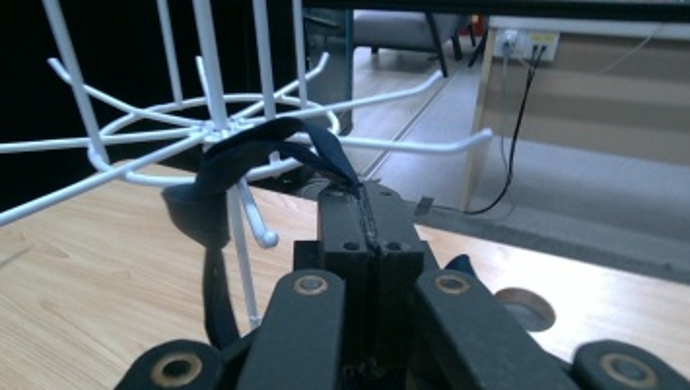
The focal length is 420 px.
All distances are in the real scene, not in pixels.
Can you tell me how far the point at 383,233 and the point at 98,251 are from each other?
427 mm

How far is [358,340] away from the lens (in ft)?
0.278

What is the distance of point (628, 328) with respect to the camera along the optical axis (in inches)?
13.46

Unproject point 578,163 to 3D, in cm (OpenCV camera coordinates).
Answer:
(103.0, -13.8, 192.6)

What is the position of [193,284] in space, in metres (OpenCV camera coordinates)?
(-0.139, 0.082, 0.380)

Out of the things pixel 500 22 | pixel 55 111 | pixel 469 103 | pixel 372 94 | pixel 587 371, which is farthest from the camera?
pixel 372 94

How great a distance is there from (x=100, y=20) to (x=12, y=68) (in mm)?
287

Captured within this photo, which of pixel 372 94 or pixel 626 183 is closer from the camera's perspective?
pixel 626 183

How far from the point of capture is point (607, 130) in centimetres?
128.0

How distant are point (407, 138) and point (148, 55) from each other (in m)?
1.291

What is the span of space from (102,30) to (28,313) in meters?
1.082

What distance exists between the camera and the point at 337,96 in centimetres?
188.3

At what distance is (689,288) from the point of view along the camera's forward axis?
0.379 m

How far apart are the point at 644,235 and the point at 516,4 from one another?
1.051 meters

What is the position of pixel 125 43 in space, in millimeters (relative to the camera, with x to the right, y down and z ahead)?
(-670, -463, 1249)

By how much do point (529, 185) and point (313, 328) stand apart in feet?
6.202

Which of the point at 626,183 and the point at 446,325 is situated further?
the point at 626,183

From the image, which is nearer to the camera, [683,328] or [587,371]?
[587,371]

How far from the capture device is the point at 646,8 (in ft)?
2.645

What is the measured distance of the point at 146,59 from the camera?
133.9 cm

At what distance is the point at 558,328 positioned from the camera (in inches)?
13.43

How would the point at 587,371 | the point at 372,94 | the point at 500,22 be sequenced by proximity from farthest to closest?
the point at 372,94
the point at 500,22
the point at 587,371

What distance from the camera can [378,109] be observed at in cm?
256.0
